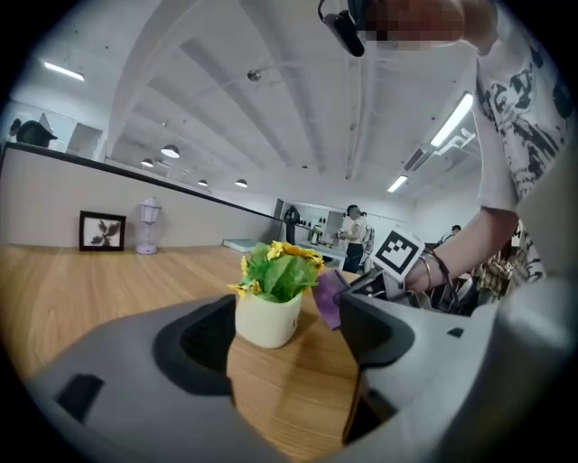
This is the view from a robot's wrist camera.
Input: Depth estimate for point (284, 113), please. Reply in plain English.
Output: About 2.73m from the camera.
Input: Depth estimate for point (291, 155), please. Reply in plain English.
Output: About 4.75m from the camera.
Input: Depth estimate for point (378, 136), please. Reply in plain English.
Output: About 2.49m from the camera.
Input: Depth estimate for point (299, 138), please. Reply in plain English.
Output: About 3.64m from the camera.
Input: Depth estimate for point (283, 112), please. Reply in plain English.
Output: About 2.70m from the camera.
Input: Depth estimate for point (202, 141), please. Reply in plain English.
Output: About 3.91m from the camera.
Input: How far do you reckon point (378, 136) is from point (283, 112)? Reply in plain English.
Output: I get 2.36m.
